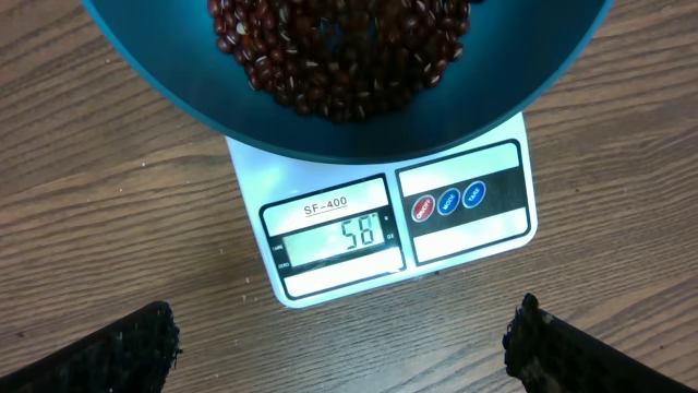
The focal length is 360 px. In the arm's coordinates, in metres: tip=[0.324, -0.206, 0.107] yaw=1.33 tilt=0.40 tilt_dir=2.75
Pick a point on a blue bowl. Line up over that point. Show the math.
Blue bowl: at (525, 42)
Where the gripper would land: (337, 249)
Error right in the image ≈ 0.067 m
Error up in the image ≈ 0.088 m
Image right, in the arm's axes = (cos(yaw), sin(yaw)) = (cos(1.33), sin(1.33)) = (0.238, 0.971)
Image up, in the arm's axes = (-sin(yaw), cos(yaw)) = (-0.971, 0.238)
Move = error right × image right + error up × image up = 0.067 × (0.238, 0.971) + 0.088 × (-0.971, 0.238) = (-0.070, 0.086) m
Target = tip + move = (0.324, -0.206) + (-0.070, 0.086) = (0.254, -0.120) m
Length of the move = √((-0.070)² + 0.086²) = 0.111 m
Already lined up (within 0.02 m)? 0.111 ≥ 0.02, so no
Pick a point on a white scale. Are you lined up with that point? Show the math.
White scale: at (362, 227)
Where the gripper would land: (337, 249)
Error right in the image ≈ 0.014 m
Error up in the image ≈ 0.012 m
Image right, in the arm's axes = (cos(yaw), sin(yaw)) = (cos(1.33), sin(1.33)) = (0.238, 0.971)
Image up, in the arm's axes = (-sin(yaw), cos(yaw)) = (-0.971, 0.238)
Move = error right × image right + error up × image up = 0.014 × (0.238, 0.971) + 0.012 × (-0.971, 0.238) = (-0.008, 0.016) m
Target = tip + move = (0.324, -0.206) + (-0.008, 0.016) = (0.316, -0.190) m
Length of the move = √((-0.008)² + 0.016²) = 0.018 m
Lined up (within 0.02 m)? 0.018 < 0.02, so yes
